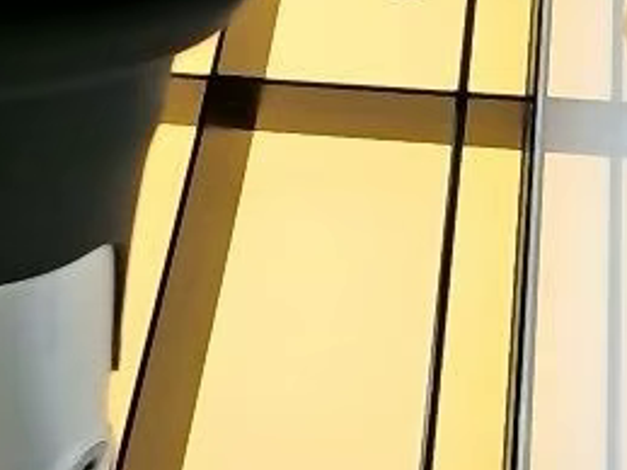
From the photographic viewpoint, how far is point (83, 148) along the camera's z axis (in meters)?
0.063

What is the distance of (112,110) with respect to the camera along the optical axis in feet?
0.207

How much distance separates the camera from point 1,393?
0.072 m

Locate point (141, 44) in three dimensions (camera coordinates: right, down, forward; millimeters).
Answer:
(-13, -15, 60)

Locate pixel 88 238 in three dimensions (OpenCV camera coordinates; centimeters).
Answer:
(-1.9, 0.0, 6.8)

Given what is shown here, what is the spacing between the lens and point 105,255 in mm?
71

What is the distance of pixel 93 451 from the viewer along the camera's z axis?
82 millimetres

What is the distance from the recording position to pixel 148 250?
28.13 inches

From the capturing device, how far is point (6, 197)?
0.062 metres

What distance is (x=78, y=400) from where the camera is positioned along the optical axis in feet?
0.252

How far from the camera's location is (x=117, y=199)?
0.069 m

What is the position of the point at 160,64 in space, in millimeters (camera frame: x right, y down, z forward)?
(-13, -14, 65)
